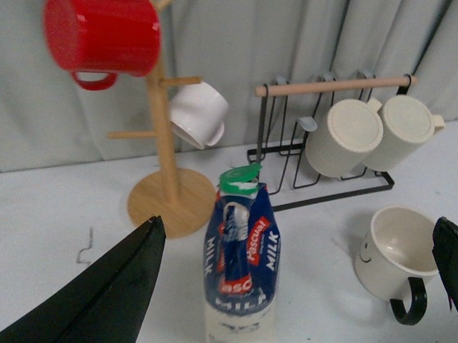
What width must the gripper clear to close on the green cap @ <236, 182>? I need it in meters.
0.029m
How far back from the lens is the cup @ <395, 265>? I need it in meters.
0.348m
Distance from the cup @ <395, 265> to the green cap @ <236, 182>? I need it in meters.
0.213m
